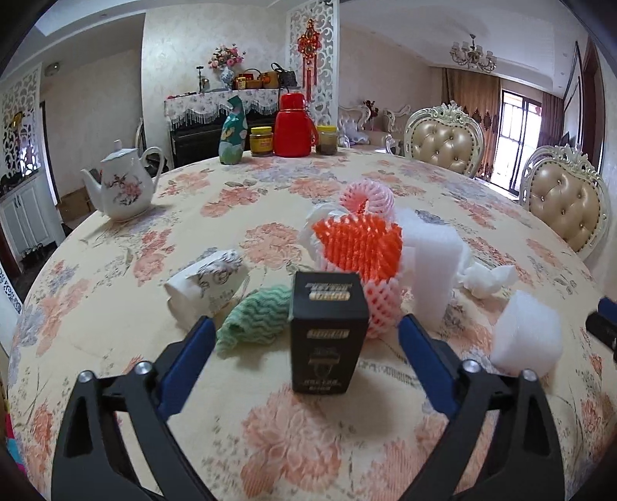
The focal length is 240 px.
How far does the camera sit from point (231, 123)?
2.167ft

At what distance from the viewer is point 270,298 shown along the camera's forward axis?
0.184 meters

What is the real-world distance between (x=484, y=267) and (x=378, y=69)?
175.29 inches

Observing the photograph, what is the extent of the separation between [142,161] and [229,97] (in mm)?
2156

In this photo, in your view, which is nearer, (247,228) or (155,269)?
(155,269)

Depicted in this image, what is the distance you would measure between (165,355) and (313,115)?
283.6 cm

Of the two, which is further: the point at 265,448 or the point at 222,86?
the point at 222,86

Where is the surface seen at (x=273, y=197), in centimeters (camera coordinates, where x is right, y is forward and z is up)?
(-6.9, 46.5, 11.2)

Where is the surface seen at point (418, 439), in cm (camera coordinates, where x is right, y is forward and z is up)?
(7.6, 11.3, -12.9)

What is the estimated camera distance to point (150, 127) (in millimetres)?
1827

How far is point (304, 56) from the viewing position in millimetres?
2053

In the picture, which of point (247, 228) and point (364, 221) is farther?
point (247, 228)

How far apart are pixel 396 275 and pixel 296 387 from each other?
0.352ft

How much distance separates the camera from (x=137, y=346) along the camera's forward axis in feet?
0.550

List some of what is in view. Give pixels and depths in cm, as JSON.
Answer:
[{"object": "black box", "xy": [327, 335], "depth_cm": 11.1}, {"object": "tall white foam block", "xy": [432, 269], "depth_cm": 18.1}, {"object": "green cloth", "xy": [258, 320], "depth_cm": 17.7}, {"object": "red thermos", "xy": [292, 127], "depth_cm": 74.1}, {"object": "green bottle", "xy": [231, 134], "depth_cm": 67.5}, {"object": "white teapot", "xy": [123, 188], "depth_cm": 34.3}]

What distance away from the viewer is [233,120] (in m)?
0.655

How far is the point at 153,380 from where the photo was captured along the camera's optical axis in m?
0.061

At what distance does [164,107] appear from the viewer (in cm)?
166.8
